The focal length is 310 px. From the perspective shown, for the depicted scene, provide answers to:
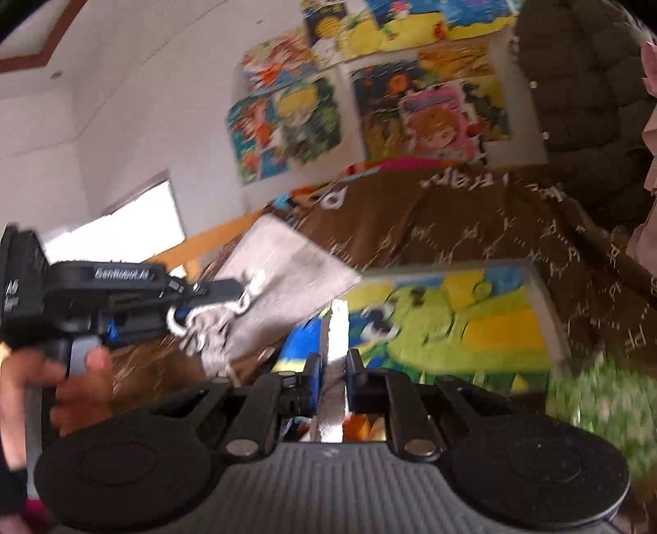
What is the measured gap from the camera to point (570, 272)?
382 millimetres

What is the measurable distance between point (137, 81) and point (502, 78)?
1869 millimetres

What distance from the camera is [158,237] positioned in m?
1.612

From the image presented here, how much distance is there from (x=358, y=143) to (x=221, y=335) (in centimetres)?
97.7

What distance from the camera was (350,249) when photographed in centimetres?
58.8

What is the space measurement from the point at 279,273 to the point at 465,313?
0.301m

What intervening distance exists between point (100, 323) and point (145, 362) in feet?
0.904

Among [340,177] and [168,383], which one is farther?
[340,177]

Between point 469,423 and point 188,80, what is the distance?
1661 mm

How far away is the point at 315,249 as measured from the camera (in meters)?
0.253

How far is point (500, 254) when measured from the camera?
469mm

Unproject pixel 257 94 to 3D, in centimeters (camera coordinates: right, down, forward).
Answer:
(-30.8, -78.4, 105.0)

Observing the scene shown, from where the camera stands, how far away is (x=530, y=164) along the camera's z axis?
0.811 meters

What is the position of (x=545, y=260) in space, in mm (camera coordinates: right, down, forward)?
(350, -41, 409)

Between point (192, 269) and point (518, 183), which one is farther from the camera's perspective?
point (192, 269)

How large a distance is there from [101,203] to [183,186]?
1029 millimetres

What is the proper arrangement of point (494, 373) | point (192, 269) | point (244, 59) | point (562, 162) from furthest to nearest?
point (244, 59), point (192, 269), point (562, 162), point (494, 373)

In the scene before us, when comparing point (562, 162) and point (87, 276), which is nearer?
point (87, 276)

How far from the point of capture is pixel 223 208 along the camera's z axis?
134.0cm

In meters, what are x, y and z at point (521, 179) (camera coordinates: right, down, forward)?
(0.413, -0.230, 0.544)

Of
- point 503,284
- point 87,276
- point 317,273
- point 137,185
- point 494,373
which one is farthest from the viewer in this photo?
point 137,185

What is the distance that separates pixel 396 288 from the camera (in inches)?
20.11

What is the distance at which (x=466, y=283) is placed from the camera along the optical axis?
463 millimetres
